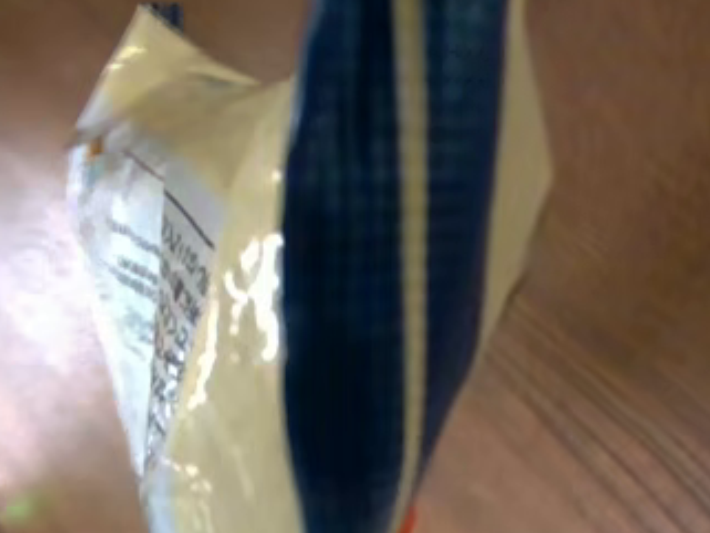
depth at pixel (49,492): 421 mm
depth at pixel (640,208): 276 mm
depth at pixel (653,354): 275 mm
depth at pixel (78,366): 407 mm
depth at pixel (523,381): 296 mm
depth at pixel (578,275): 286 mm
